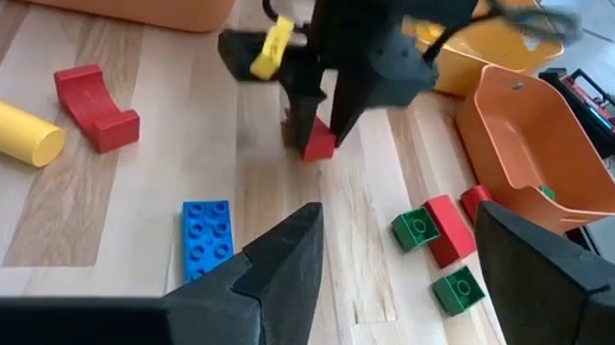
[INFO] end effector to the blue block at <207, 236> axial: 5.3 inches
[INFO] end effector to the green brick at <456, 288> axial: 6.9 inches
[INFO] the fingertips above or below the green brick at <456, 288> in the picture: above
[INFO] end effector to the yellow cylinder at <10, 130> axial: 5.4 inches
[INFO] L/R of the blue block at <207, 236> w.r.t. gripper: left
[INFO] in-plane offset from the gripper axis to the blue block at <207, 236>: left by 4.7 inches and down by 3.7 inches
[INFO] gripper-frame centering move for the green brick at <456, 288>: right by 2.8 inches and down by 6.7 inches
